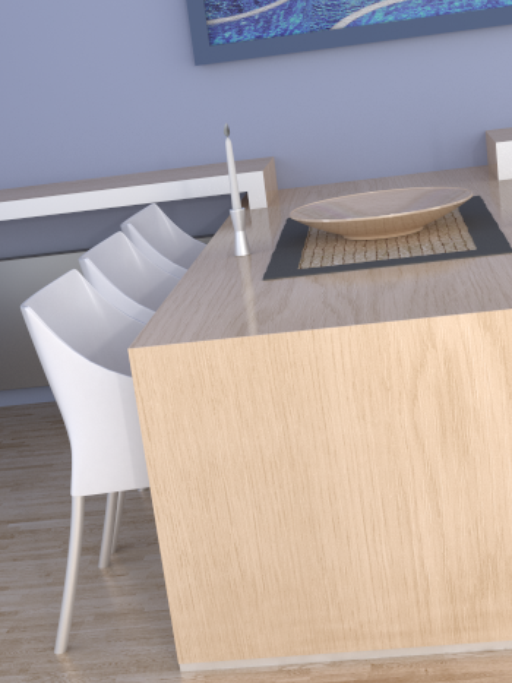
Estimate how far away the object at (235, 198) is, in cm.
343.0
